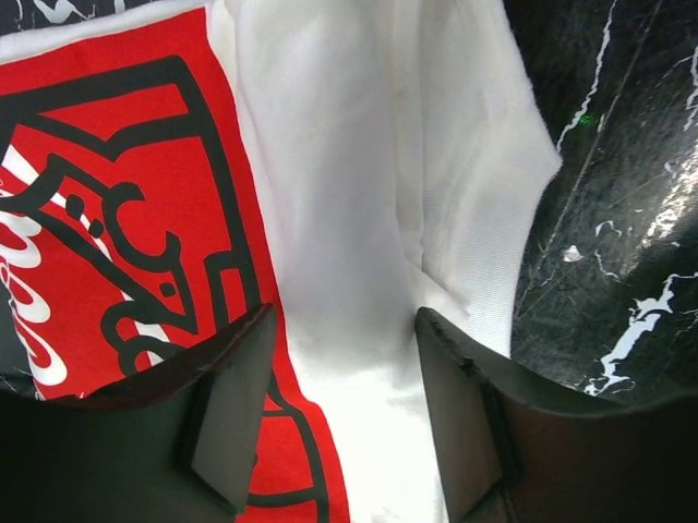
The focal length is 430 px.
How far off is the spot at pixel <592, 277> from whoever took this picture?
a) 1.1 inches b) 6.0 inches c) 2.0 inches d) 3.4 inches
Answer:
b
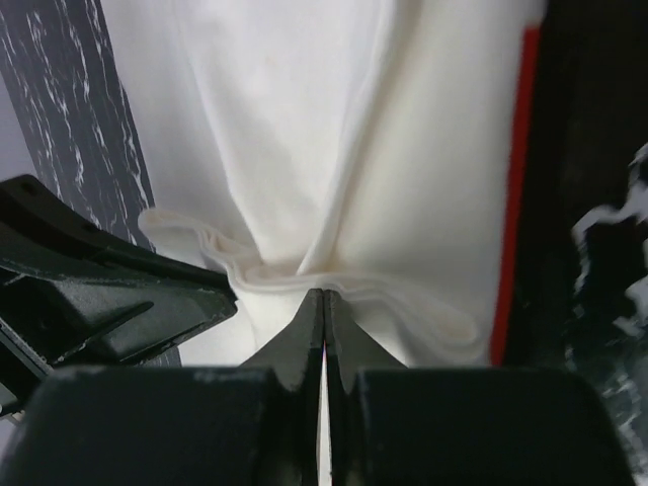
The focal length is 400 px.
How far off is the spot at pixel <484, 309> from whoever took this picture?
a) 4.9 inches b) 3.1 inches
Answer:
a
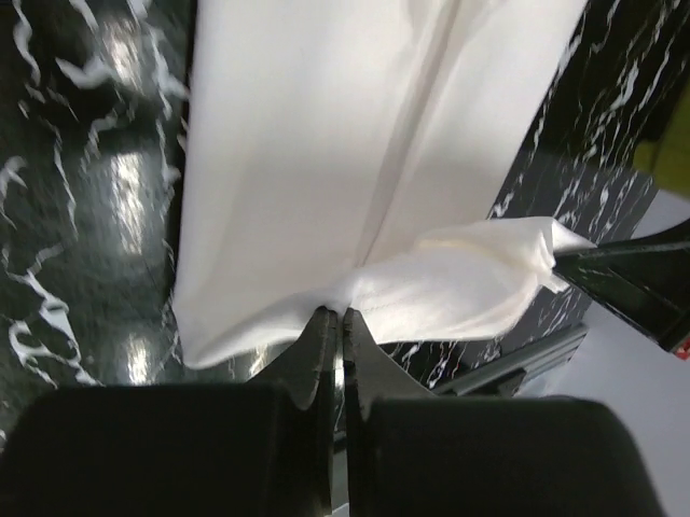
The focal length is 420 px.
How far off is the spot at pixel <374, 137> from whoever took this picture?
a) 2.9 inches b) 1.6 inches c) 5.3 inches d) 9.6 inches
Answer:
d
